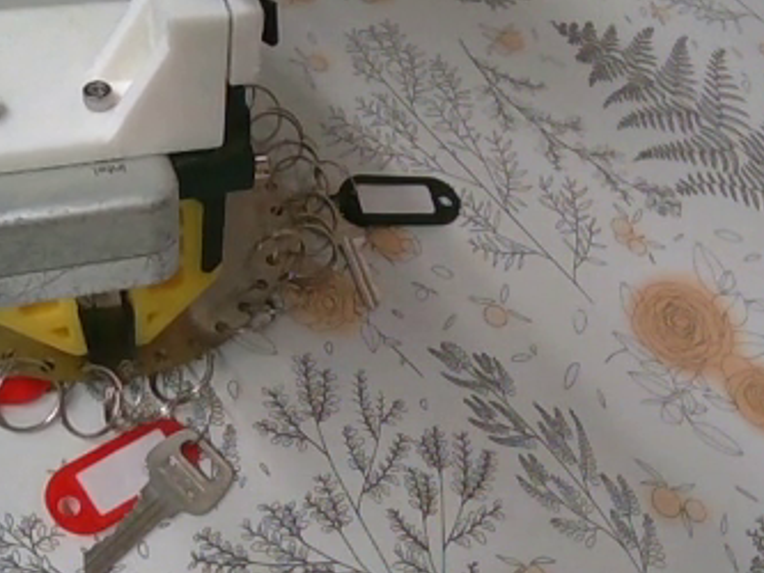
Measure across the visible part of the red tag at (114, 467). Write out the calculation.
Actual size: about 2.1 cm
Endpoints: (102, 444), (134, 502)
Size in the image = sqrt((134 - 102)^2 + (502 - 444)^2) = 66 px
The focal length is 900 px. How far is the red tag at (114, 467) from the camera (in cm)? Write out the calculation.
Distance from the camera = focal length * actual size / size in the image = 900 * 2.1 / 66 = 28.6 cm
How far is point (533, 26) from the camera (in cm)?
40.9
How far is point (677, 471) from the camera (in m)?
0.318
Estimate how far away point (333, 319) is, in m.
0.314
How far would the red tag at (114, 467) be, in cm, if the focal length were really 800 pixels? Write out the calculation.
Distance from the camera = focal length * actual size / size in the image = 800 * 2.1 / 66 = 25.5 cm
